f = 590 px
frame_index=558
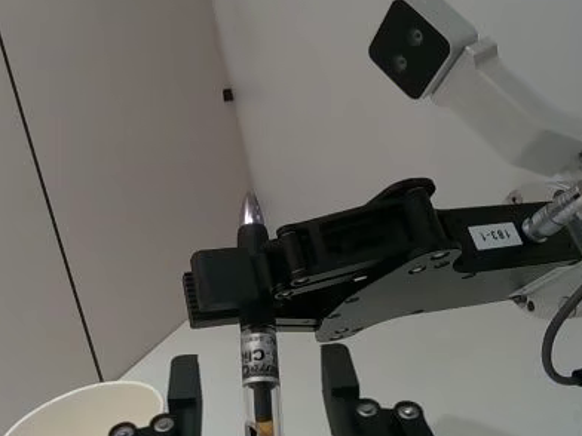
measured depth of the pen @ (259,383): 16.3 cm
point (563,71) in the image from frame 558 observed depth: 71.5 cm
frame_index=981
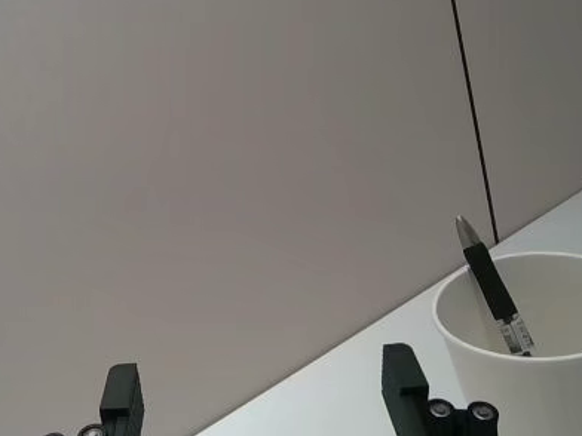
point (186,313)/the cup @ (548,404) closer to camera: the cup @ (548,404)
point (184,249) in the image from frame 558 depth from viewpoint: 74.2 cm
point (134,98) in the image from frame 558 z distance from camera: 67.3 cm
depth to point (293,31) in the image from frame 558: 81.6 cm
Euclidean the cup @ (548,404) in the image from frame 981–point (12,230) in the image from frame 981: 28.7 cm
